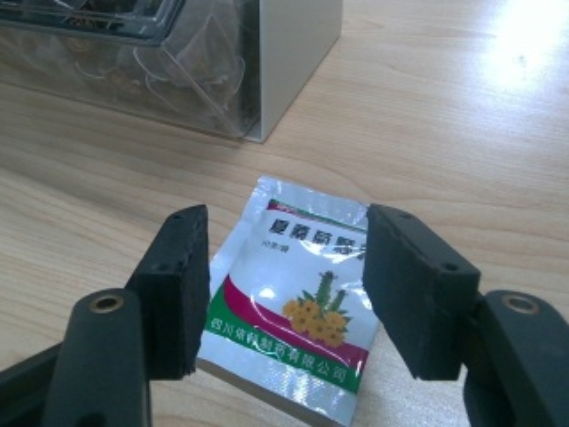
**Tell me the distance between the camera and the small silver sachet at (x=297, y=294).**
0.141 m or so.

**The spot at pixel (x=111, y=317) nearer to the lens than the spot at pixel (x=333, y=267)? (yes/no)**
yes

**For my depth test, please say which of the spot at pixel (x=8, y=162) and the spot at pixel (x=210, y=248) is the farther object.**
The spot at pixel (x=8, y=162).

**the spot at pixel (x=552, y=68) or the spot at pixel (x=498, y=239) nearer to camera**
The nearer one is the spot at pixel (x=498, y=239).

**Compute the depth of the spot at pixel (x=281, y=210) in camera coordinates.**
Estimated at 0.169 m.

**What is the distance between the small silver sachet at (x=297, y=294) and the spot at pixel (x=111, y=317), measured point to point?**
That's roughly 0.086 m.

